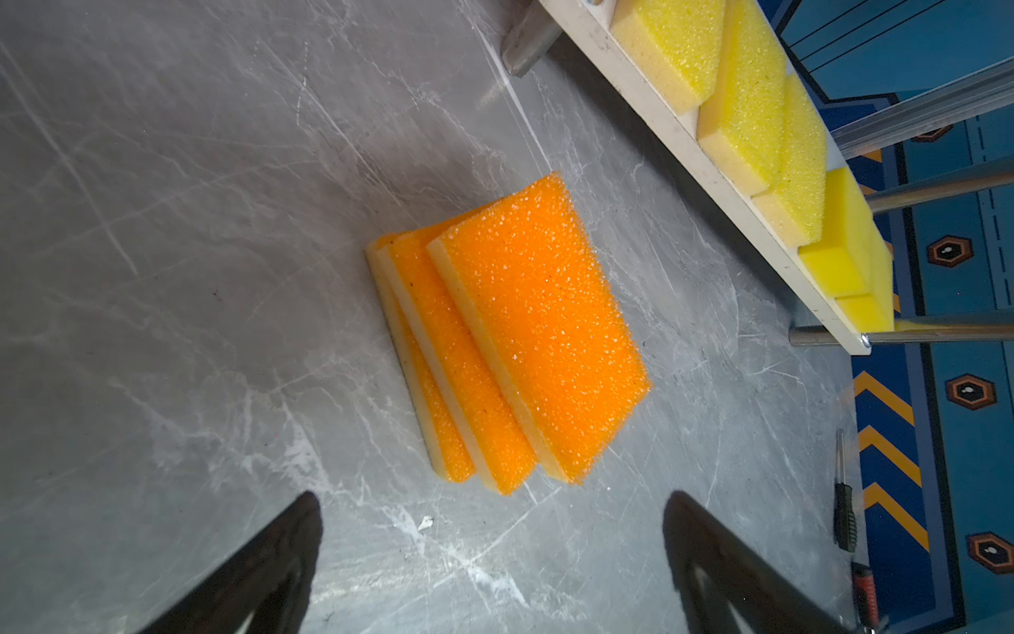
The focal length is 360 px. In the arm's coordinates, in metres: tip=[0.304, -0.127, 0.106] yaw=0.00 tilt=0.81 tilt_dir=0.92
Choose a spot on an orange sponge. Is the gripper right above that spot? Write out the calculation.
Orange sponge: pixel (501, 452)
Spot straight below the gripper: (384, 449)
Error right in the image ≈ 0.040 m
Error up in the image ≈ 0.001 m
Image right, in the arm's axes = (cos(yaw), sin(yaw)) = (cos(0.00), sin(0.00)) = (1.000, 0.000)
Image up, in the arm's axes = (-sin(yaw), cos(yaw)) = (0.000, 1.000)
Move = error right · image right + error up · image up = 0.040 · (1.000, 0.000) + 0.001 · (0.000, 1.000) = (0.040, 0.001) m
Target = tip + move = (0.304, -0.127) + (0.040, 0.001) = (0.344, -0.126) m
Distance to move = √(0.040² + 0.001²) = 0.040 m
Lined up (within 0.02 m)? 0.040 ≥ 0.02, so no
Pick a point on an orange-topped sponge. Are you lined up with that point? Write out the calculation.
Orange-topped sponge: pixel (515, 260)
Spot straight below the gripper: (384, 449)
Error right in the image ≈ 0.032 m
Error up in the image ≈ 0.077 m
Image right, in the arm's axes = (cos(yaw), sin(yaw)) = (cos(0.00), sin(0.00)) = (1.000, 0.000)
Image up, in the arm's axes = (-sin(yaw), cos(yaw)) = (0.000, 1.000)
Move = error right · image right + error up · image up = 0.032 · (1.000, 0.000) + 0.077 · (0.000, 1.000) = (0.032, 0.077) m
Target = tip + move = (0.304, -0.127) + (0.032, 0.077) = (0.336, -0.050) m
Distance to move = √(0.032² + 0.077²) = 0.083 m
Lined up (within 0.02 m)? 0.083 ≥ 0.02, so no
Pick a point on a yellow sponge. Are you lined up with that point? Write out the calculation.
Yellow sponge: pixel (741, 120)
Spot straight below the gripper: (384, 449)
Error right in the image ≈ 0.188 m
Error up in the image ≈ 0.179 m
Image right, in the arm's axes = (cos(yaw), sin(yaw)) = (cos(0.00), sin(0.00)) = (1.000, 0.000)
Image up, in the arm's axes = (-sin(yaw), cos(yaw)) = (0.000, 1.000)
Move = error right · image right + error up · image up = 0.188 · (1.000, 0.000) + 0.179 · (0.000, 1.000) = (0.188, 0.179) m
Target = tip + move = (0.304, -0.127) + (0.188, 0.179) = (0.492, 0.052) m
Distance to move = √(0.188² + 0.179²) = 0.260 m
Lined up (within 0.02 m)? 0.260 ≥ 0.02, so no
